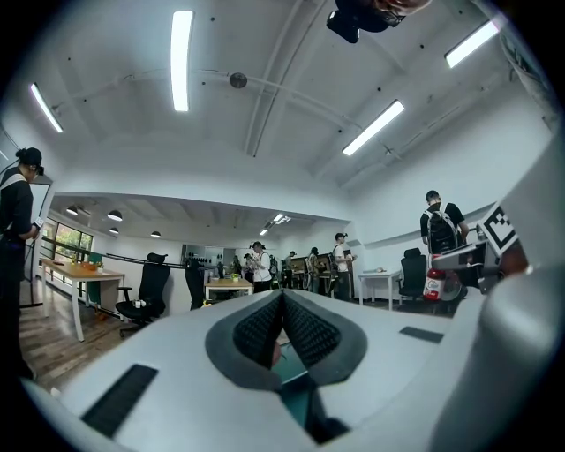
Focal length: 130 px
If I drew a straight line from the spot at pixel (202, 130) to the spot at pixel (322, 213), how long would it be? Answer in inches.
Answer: approximately 125.0in
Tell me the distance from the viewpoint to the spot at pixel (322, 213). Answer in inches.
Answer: approximately 119.9in
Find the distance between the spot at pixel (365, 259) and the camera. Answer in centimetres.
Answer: approximately 306.5cm
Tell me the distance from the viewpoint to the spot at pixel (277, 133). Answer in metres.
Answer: approximately 2.353m
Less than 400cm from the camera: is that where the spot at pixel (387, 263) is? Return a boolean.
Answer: true
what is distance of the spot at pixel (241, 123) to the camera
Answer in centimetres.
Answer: approximately 210.0cm
